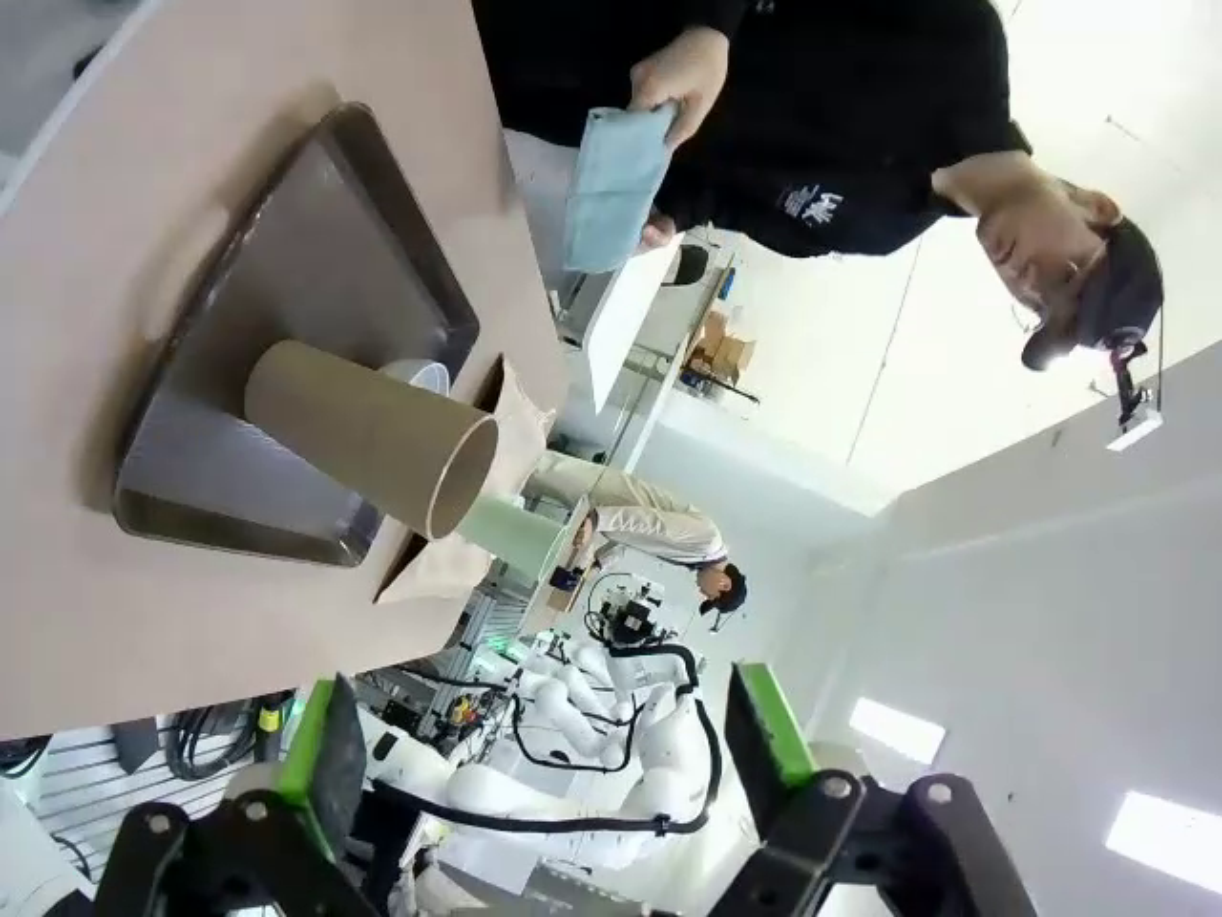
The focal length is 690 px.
The tan cup is roughly 72 mm across.
The camera sees the tan cup at a depth of 384 mm.
